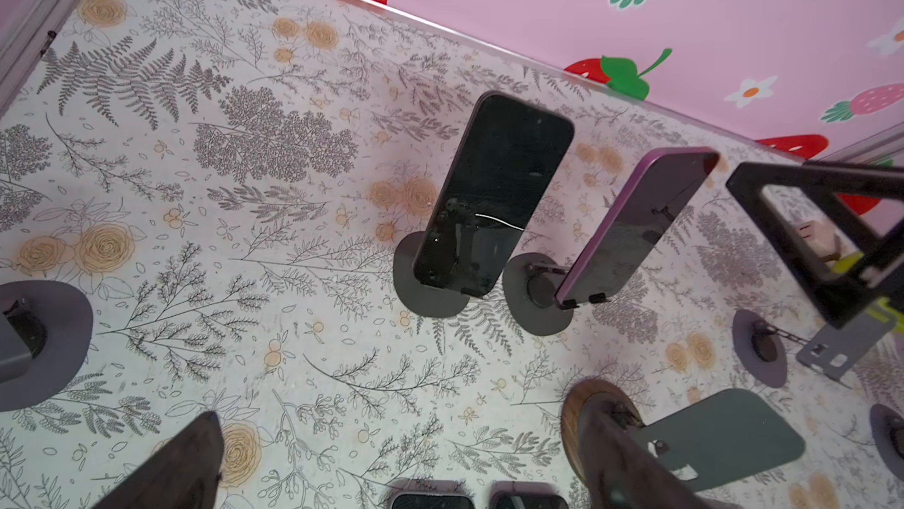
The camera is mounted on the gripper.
If you stood in front of the camera looking at it, would the grey phone stand near x=4, y=340 be on your right? yes
Suppose the picture is rotated 270 degrees counterclockwise. Is the grey phone stand near x=4, y=340 then in the bottom or top half? top
